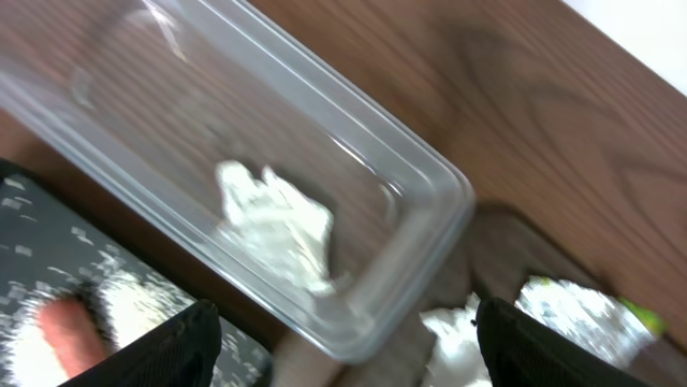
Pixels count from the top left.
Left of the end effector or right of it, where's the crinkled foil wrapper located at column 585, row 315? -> right
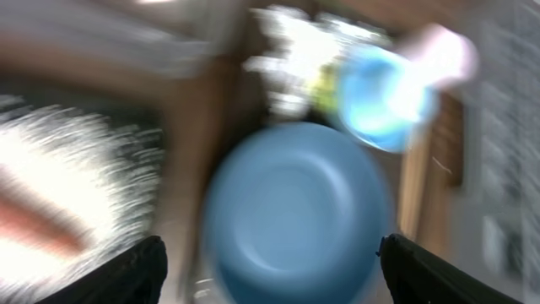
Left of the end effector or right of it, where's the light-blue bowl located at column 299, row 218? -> right
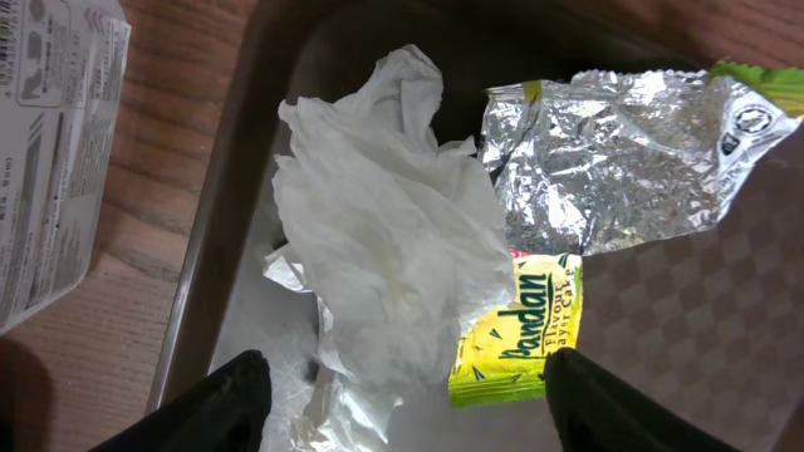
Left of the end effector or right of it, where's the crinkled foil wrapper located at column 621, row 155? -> right
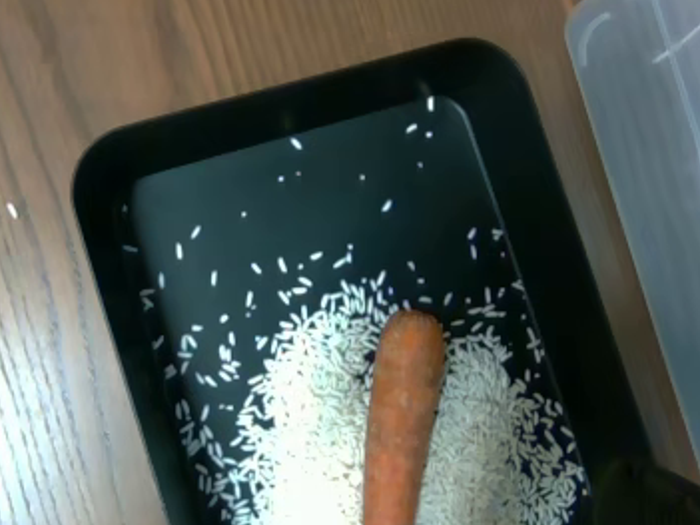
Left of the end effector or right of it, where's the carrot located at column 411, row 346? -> right
